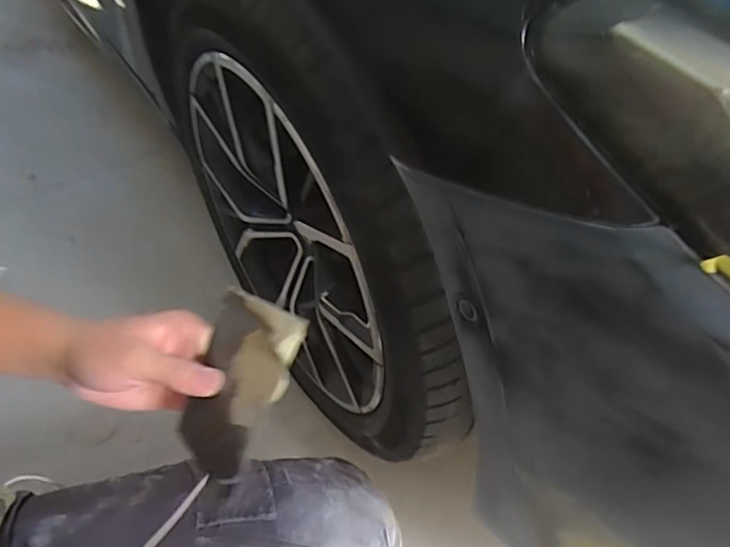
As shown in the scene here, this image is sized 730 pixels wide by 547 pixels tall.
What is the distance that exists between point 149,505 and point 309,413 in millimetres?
422

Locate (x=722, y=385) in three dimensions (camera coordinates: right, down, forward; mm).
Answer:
(184, 57, 295)

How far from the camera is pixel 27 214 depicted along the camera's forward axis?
131.2 centimetres

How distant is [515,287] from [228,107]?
0.477 m

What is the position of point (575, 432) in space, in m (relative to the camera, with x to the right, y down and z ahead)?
(0.137, 0.103, 0.372)

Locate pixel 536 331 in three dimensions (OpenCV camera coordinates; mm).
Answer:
(104, 35, 347)

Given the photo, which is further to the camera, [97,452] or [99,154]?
[99,154]

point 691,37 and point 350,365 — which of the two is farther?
point 350,365

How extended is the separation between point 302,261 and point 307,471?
293 mm

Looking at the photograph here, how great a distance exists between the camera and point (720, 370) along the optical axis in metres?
0.294

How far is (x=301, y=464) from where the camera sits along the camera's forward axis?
2.029ft

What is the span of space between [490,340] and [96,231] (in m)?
1.146

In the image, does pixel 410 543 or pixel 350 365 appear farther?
pixel 410 543

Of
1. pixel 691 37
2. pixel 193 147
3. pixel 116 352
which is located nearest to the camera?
pixel 691 37

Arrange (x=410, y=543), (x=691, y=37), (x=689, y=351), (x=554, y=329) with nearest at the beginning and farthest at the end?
(x=691, y=37) < (x=689, y=351) < (x=554, y=329) < (x=410, y=543)

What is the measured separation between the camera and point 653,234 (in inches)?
11.49

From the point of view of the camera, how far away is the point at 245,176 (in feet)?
2.551

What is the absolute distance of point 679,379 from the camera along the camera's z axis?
0.306 m

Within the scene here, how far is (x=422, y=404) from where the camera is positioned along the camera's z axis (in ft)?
1.757

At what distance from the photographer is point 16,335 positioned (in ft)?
1.339

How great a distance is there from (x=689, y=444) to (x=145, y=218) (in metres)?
1.166

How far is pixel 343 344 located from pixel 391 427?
0.371ft

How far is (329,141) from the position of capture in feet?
1.599
